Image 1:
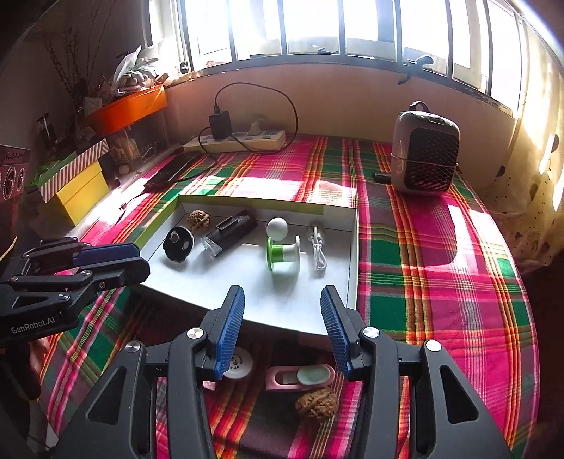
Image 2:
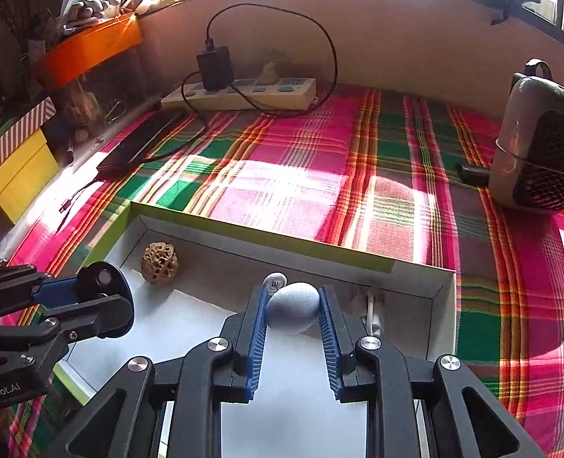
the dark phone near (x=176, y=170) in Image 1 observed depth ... 405 mm
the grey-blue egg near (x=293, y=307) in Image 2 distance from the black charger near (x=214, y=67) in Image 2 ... 386 mm
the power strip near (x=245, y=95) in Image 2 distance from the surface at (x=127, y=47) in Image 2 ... 301 mm
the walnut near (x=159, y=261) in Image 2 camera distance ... 166 mm
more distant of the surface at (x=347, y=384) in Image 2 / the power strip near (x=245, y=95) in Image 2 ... the power strip near (x=245, y=95) in Image 2
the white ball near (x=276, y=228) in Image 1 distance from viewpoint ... 237 mm
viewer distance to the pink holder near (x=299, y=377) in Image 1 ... 127 mm
